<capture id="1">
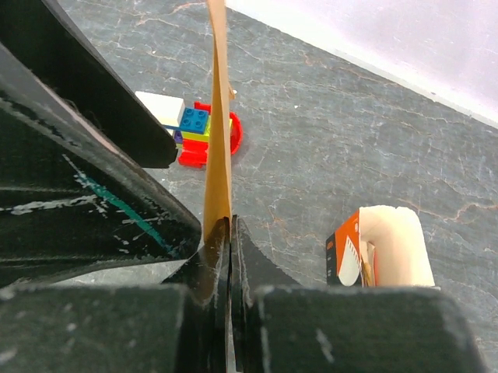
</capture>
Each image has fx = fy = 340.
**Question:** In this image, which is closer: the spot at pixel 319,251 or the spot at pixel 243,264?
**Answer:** The spot at pixel 243,264 is in front.

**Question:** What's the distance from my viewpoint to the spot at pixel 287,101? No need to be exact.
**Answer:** It's 523 millimetres away.

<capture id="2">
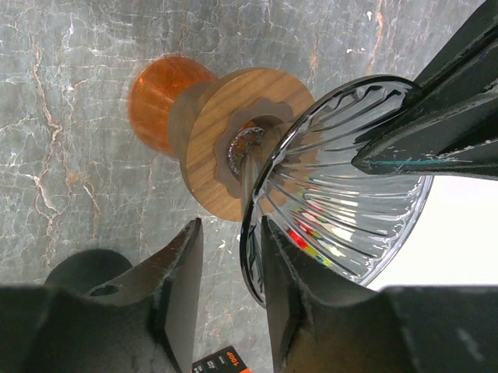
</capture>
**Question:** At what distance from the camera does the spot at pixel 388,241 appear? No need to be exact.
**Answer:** The spot at pixel 388,241 sits about 193 millimetres away.

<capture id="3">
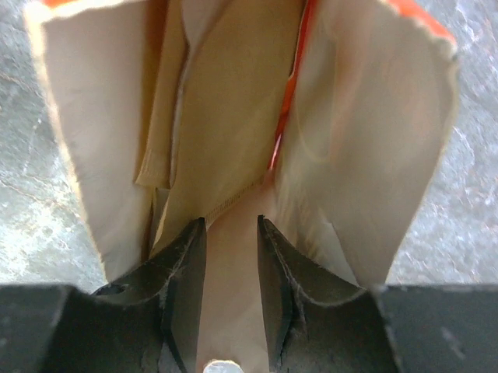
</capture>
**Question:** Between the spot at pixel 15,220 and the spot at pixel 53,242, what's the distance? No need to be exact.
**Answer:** Straight line: 26 millimetres.

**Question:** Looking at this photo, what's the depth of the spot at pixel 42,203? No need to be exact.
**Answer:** Roughly 200 millimetres from the viewpoint.

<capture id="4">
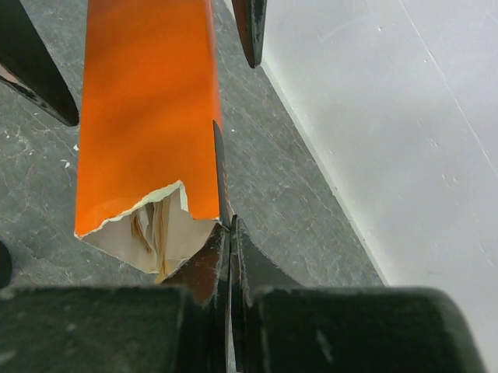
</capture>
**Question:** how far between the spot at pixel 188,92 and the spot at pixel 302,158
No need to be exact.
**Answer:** That's roughly 481 millimetres.

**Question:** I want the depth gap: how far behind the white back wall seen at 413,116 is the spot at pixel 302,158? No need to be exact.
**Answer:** Looks like 116 millimetres.

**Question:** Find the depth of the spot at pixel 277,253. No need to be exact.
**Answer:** That's 522 millimetres.

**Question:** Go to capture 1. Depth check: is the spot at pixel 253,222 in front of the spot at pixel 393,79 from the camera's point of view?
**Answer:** yes

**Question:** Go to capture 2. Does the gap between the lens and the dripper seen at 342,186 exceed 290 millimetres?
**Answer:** no

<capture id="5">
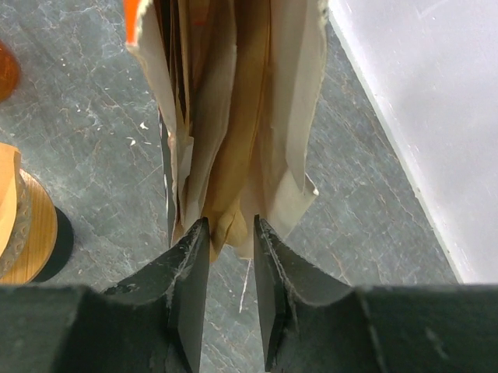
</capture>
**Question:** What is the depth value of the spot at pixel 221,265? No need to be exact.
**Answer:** Depth: 407 millimetres.

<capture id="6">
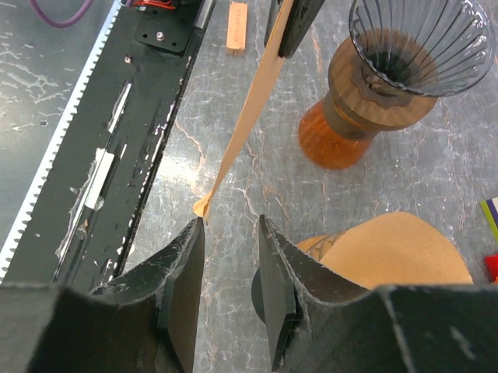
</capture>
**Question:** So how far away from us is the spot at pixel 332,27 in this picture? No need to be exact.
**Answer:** Close to 486 millimetres.

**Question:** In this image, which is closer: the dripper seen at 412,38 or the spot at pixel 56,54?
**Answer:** The dripper seen at 412,38 is closest.

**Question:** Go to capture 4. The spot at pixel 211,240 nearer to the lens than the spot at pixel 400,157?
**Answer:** yes

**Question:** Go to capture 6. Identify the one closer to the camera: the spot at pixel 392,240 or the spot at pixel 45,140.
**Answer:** Should be the spot at pixel 392,240.

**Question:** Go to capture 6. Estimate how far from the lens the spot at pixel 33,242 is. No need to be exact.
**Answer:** Maybe 367 millimetres.

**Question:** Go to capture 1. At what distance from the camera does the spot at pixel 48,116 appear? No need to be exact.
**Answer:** Roughly 62 millimetres.

